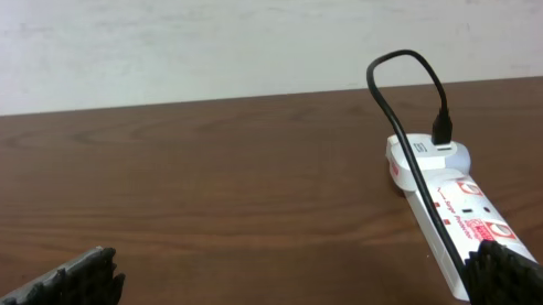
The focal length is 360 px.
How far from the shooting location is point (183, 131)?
1.753ft

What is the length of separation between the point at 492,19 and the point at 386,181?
1.234 ft

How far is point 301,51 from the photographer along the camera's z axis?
0.587 meters

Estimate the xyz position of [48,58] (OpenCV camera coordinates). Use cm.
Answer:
(-36.9, -15.5, 59.9)

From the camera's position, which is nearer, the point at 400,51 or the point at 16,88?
the point at 400,51

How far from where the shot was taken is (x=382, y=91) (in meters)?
0.580

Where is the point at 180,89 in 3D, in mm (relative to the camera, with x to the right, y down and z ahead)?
(-157, -109, 625)

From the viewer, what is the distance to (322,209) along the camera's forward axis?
356 millimetres

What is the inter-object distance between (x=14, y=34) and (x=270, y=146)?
1.507ft

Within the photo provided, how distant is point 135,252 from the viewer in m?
0.335

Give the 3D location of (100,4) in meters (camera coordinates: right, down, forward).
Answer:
(-0.261, -0.227, 0.552)

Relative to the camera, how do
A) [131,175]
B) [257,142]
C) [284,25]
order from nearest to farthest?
1. [131,175]
2. [257,142]
3. [284,25]

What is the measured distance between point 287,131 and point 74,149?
0.307 metres

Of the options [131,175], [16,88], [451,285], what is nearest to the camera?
[451,285]

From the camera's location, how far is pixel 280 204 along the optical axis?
37.0 centimetres

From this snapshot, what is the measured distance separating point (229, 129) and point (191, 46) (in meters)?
0.166

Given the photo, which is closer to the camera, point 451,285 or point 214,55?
point 451,285

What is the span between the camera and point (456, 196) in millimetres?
316

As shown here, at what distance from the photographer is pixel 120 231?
36.1cm

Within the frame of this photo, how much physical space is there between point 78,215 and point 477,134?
0.477m

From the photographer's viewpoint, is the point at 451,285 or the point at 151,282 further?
the point at 151,282

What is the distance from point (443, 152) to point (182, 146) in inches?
12.90

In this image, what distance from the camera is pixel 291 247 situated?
31.9 centimetres
